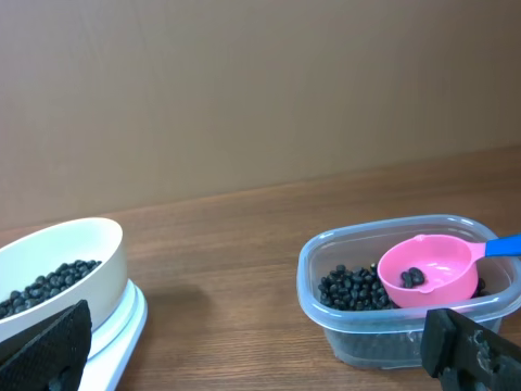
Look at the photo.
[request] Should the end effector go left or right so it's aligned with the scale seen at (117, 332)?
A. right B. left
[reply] B
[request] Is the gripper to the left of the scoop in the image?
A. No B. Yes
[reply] B
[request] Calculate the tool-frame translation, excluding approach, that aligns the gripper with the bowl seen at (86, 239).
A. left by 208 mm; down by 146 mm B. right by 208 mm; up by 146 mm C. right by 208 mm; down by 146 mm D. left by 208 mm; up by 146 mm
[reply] A
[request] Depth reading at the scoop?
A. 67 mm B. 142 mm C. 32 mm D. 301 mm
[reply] D
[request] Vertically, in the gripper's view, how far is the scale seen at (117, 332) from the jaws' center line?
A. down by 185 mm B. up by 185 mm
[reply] A
